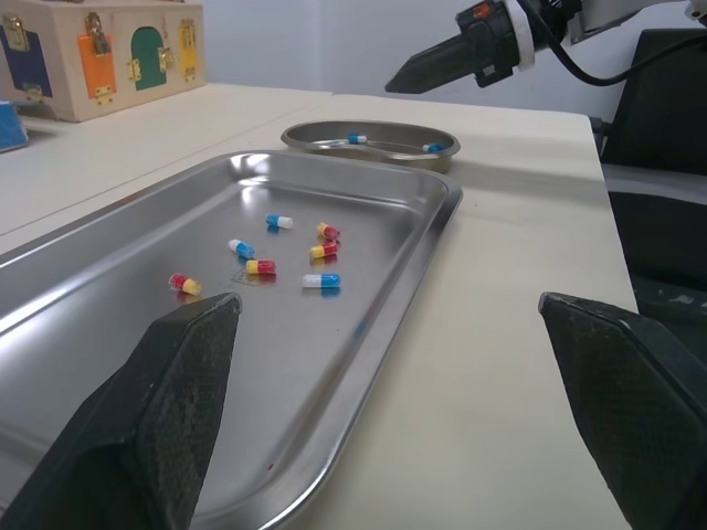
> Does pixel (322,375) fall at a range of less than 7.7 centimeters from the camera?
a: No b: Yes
a
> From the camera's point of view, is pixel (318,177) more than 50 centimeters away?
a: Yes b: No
b
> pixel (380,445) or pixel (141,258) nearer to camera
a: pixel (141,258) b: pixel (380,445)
b
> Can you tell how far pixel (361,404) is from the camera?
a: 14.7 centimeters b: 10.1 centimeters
a
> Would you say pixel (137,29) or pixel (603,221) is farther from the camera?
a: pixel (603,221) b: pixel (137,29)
b
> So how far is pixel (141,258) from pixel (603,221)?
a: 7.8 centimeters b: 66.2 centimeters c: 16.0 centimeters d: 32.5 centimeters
d
